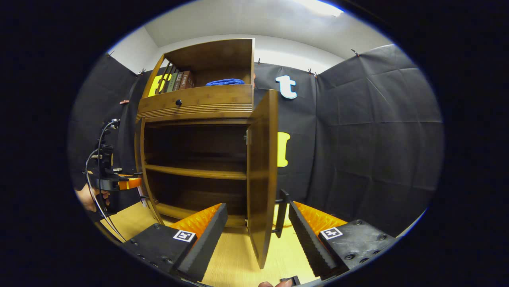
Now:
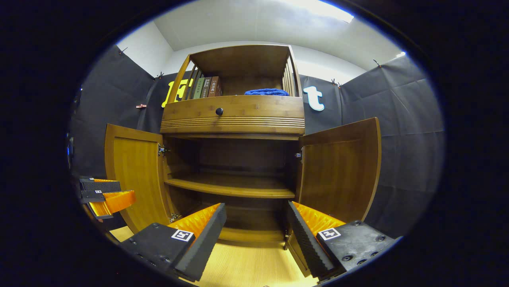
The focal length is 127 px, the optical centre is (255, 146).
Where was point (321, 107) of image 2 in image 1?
[293, 95]
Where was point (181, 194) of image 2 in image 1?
[155, 177]
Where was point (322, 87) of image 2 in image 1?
[297, 77]
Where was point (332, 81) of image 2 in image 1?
[309, 71]
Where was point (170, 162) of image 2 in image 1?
[147, 150]
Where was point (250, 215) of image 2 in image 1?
[221, 199]
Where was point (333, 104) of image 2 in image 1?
[308, 92]
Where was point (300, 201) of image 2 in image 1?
[250, 180]
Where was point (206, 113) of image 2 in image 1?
[169, 104]
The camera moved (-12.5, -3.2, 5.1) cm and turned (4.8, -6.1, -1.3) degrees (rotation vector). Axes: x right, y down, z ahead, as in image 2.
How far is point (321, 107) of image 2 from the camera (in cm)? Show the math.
Match in image 1: (293, 95)
Lens distortion: too large to triangulate
Depth: about 101.0 cm
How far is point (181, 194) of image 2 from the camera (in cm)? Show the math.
Match in image 1: (155, 177)
Lens distortion: too large to triangulate
Depth: about 53.9 cm
